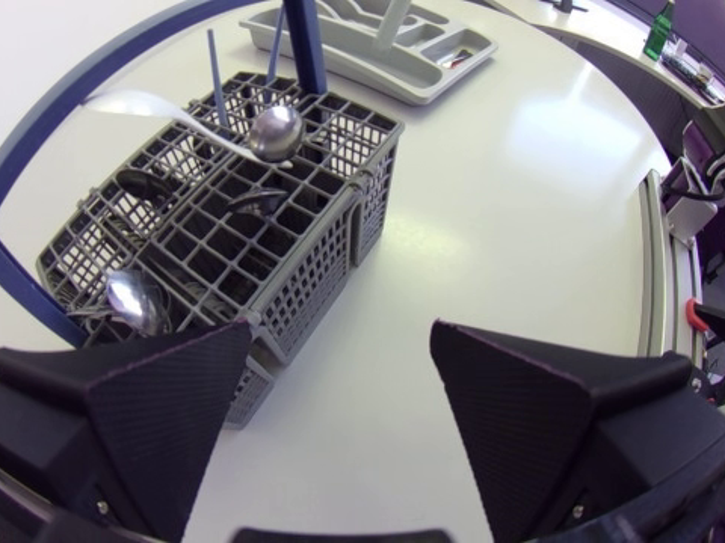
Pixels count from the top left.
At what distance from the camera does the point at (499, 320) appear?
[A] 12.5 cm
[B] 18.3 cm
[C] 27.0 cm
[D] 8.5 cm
[C]
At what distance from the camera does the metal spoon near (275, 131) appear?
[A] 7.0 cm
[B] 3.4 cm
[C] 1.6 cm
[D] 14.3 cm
[D]
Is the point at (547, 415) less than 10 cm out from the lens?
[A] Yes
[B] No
[A]
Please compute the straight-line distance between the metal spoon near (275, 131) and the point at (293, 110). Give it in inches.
0.6 in.
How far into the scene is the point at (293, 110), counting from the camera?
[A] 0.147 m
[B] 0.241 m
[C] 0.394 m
[A]
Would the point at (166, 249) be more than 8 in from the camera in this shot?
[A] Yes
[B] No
[B]
